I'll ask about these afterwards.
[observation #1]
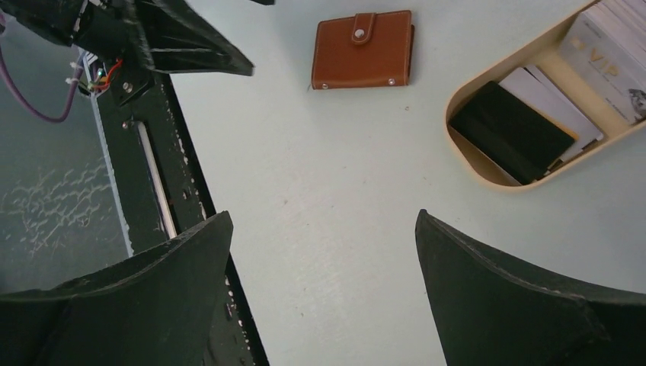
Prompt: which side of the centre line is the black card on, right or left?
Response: right

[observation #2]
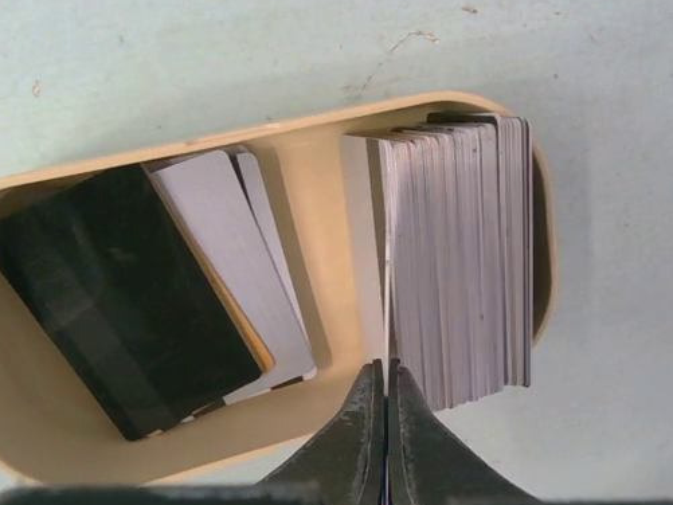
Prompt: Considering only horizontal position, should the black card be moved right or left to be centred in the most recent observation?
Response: right

